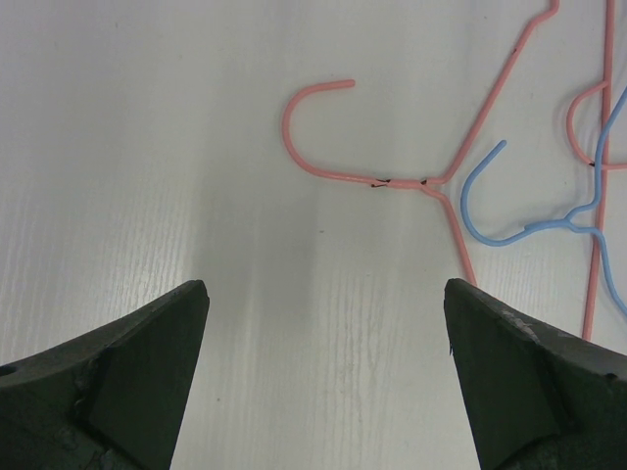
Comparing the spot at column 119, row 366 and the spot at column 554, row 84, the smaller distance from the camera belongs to the spot at column 119, row 366.
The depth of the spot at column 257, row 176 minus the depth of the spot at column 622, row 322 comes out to -4.2 cm.
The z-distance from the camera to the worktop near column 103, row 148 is 22.5 cm.
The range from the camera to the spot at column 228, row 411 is 23.3 cm.
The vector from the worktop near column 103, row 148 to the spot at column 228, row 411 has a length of 15.6 cm.
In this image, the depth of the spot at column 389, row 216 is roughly 25.2 cm.
